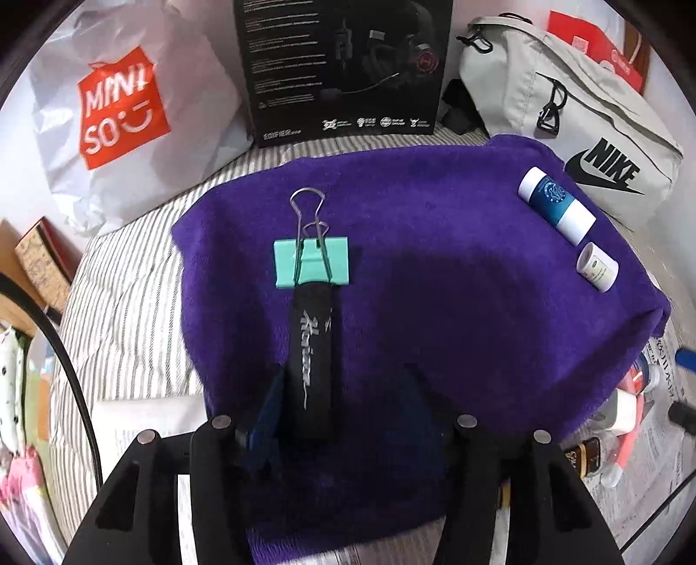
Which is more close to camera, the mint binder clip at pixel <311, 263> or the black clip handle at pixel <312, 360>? The black clip handle is closer.
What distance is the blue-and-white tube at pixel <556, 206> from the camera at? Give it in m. About 0.162 m from the camera.
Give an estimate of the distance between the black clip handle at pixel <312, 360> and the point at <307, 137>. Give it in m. My estimate is 0.246 m.
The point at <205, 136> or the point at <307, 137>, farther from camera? Farther: the point at <307, 137>
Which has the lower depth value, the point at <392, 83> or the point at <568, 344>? The point at <568, 344> is closest.
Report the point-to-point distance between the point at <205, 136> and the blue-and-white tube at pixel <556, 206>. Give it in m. approx 0.314 m
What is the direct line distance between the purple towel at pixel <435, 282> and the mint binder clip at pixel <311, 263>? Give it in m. The distance is about 0.073 m.
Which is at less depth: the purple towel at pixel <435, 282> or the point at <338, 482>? Should be the point at <338, 482>.
